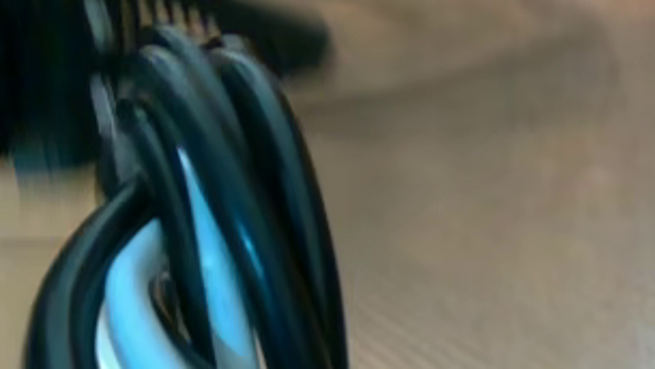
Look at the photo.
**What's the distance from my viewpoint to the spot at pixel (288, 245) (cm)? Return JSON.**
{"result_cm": 9.8}

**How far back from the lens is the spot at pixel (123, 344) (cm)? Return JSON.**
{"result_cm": 8.3}

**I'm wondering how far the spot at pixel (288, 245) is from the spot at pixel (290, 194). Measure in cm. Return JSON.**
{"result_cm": 0.8}

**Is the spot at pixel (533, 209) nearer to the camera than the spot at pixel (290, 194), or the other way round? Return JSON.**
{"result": "spot at pixel (290, 194)"}

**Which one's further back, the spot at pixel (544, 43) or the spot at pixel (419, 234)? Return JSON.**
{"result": "spot at pixel (419, 234)"}

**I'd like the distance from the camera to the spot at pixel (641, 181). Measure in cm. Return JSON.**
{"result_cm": 22.4}

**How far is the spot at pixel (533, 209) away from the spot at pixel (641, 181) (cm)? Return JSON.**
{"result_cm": 4.9}

